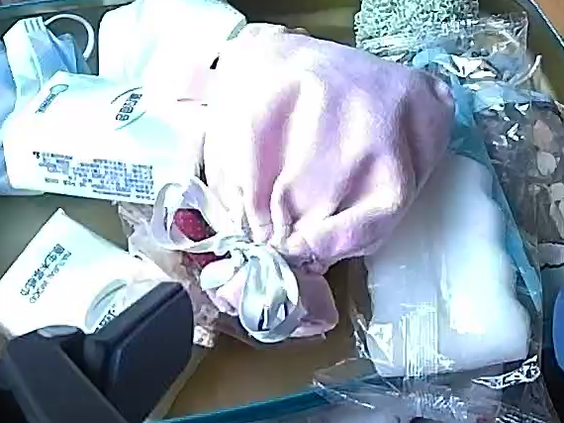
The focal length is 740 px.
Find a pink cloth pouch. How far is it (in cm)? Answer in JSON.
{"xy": [324, 139], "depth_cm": 22.6}
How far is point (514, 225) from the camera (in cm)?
25.7
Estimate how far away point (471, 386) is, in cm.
21.8
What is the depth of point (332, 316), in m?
0.223
